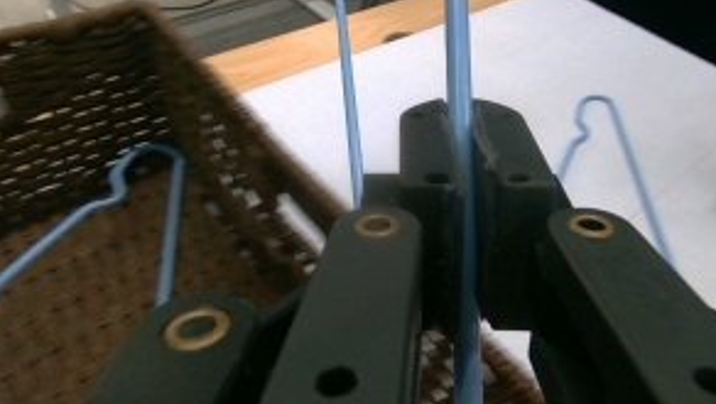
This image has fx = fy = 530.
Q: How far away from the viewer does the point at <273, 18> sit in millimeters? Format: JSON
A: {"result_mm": 1852}
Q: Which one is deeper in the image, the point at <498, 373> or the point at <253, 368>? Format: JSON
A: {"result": "point at <498, 373>"}
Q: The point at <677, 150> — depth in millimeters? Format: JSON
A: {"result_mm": 446}
